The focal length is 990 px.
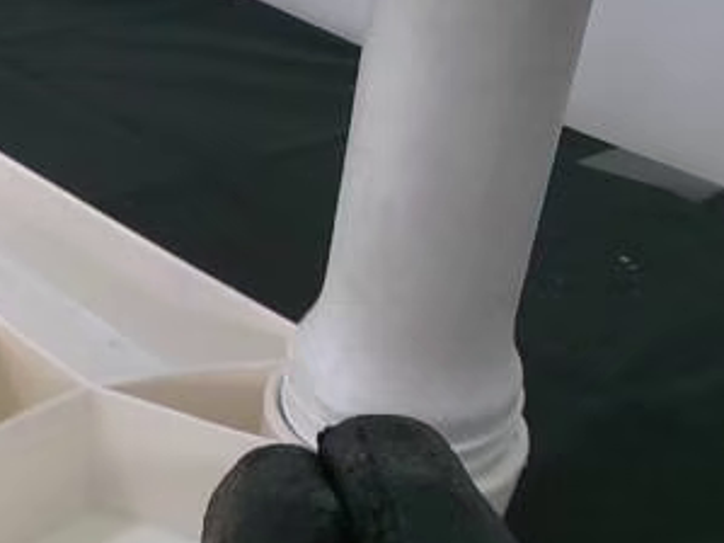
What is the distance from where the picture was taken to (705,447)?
0.282 m

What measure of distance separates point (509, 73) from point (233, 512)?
10.6cm

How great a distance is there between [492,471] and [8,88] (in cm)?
33.7

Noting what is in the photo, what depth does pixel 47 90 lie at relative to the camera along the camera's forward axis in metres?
0.448

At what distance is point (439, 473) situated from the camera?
0.258 feet

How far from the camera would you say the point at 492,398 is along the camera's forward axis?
0.630 feet

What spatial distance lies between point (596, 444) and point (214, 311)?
115mm

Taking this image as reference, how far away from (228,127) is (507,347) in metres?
0.270

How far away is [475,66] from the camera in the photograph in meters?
0.164

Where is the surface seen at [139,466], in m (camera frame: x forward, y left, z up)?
(0.187, 0.044, -0.038)

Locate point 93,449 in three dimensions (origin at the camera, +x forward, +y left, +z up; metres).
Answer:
(0.189, 0.053, -0.035)

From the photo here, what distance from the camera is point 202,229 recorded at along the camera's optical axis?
13.40 inches

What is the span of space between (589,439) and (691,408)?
0.043 meters

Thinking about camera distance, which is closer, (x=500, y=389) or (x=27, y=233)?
(x=500, y=389)

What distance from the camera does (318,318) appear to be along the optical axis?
0.640 ft

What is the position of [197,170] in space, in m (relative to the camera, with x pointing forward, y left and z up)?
(0.389, 0.065, 0.039)

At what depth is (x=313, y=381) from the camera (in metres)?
0.194

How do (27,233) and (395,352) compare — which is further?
(27,233)

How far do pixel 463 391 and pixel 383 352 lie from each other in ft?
0.056

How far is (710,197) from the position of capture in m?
0.446

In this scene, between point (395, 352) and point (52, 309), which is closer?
point (395, 352)
